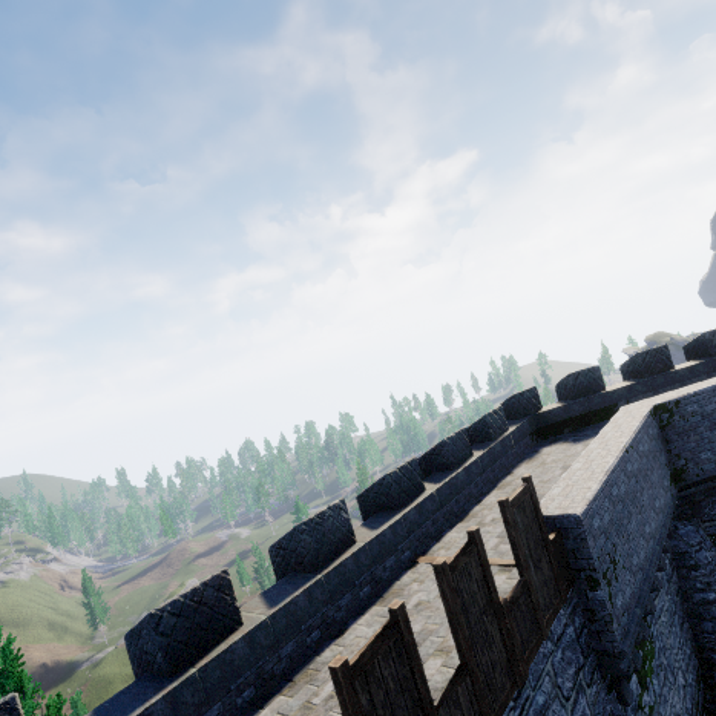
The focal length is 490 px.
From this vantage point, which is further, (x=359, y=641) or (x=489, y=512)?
(x=489, y=512)

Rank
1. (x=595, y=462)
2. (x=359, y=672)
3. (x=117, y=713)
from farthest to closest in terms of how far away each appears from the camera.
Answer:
(x=595, y=462)
(x=117, y=713)
(x=359, y=672)

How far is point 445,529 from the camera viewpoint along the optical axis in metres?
12.3

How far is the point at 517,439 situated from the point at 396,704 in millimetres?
13123

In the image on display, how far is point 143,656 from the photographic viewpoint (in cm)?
730

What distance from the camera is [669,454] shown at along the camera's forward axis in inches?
577

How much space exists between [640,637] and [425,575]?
4.34 meters

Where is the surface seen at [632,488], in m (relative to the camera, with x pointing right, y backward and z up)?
(6.31, -11.13, -3.03)

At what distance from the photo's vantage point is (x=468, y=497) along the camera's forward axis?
44.3 feet

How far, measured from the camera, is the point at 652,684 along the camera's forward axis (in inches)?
418

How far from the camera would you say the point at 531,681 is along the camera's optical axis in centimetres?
690

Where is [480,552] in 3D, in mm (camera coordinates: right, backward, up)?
(1658, -6530, -2645)

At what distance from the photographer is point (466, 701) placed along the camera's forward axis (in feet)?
18.5

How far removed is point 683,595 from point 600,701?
25.7 ft

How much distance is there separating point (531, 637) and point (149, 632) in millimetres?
5567

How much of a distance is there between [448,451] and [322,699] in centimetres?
770

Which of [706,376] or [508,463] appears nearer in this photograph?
[508,463]

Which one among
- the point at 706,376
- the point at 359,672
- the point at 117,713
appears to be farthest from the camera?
the point at 706,376

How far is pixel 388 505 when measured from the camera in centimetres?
1169

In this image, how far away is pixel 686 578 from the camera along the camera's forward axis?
14100mm

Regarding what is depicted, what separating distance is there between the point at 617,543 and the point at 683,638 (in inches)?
262

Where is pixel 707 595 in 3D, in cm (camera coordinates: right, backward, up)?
(999, -1375, -683)

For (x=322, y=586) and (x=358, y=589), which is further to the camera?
(x=358, y=589)
